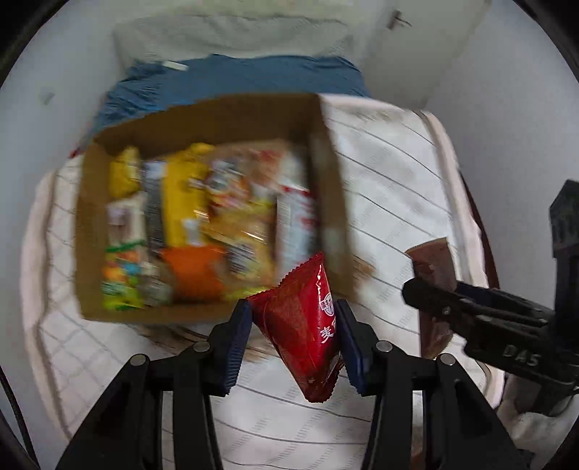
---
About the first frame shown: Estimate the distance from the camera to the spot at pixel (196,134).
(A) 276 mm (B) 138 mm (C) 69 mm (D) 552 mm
A
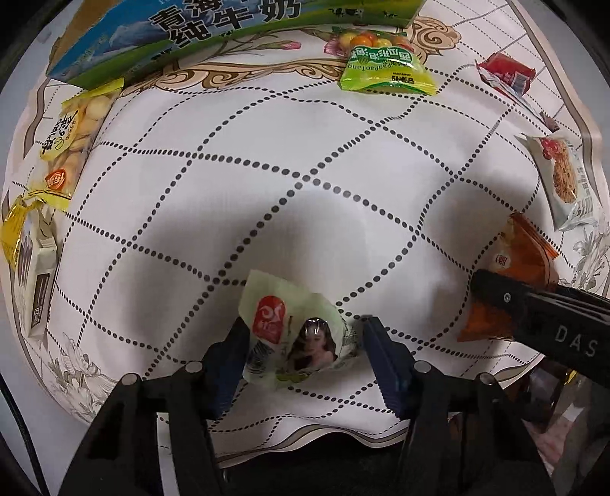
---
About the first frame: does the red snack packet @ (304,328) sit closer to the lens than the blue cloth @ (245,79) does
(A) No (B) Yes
B
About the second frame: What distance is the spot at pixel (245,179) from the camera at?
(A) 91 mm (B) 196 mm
A
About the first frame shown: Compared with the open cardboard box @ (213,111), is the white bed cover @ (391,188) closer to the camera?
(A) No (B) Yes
A
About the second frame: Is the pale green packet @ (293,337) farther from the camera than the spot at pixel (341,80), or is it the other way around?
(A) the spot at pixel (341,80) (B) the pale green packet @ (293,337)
A
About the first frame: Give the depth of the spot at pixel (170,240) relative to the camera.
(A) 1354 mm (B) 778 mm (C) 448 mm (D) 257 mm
D
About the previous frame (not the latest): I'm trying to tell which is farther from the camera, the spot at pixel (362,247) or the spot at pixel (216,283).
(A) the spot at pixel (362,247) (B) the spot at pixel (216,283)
A
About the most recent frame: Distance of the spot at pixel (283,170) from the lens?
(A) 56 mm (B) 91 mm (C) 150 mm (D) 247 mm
B
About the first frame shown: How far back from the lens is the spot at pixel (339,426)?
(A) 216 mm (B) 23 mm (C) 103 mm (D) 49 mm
A
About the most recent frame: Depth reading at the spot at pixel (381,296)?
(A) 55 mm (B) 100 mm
B
